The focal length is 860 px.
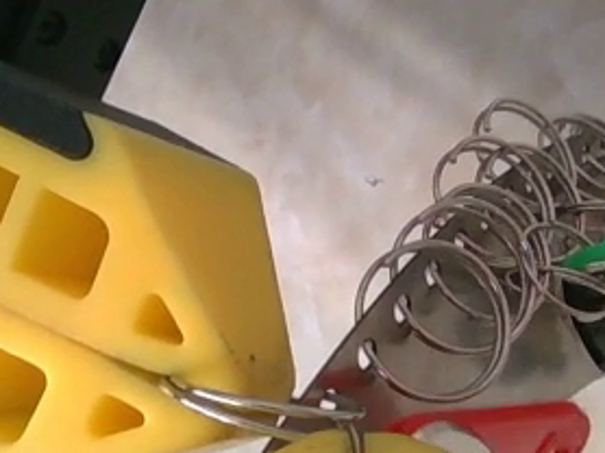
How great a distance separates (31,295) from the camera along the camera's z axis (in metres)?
0.104

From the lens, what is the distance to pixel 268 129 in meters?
0.346

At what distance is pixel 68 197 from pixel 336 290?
0.673 feet

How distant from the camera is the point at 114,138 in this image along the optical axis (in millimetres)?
102

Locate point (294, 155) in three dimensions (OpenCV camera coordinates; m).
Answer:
(-0.003, -0.028, 0.331)

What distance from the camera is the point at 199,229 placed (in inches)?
4.23

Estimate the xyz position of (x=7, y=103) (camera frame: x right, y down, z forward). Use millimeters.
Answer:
(-35, -15, 104)

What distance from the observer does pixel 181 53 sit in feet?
1.310

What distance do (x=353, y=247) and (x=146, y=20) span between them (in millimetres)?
194

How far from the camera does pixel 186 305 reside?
0.332 ft

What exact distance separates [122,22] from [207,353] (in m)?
0.087

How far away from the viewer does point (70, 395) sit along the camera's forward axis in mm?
104

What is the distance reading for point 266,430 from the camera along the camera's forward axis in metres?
0.102

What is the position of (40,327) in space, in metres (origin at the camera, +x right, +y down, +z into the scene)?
(-0.031, 0.012, 0.105)

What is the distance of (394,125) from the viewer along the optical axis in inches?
11.76

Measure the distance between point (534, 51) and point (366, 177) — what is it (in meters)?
0.074

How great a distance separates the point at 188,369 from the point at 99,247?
0.020 m
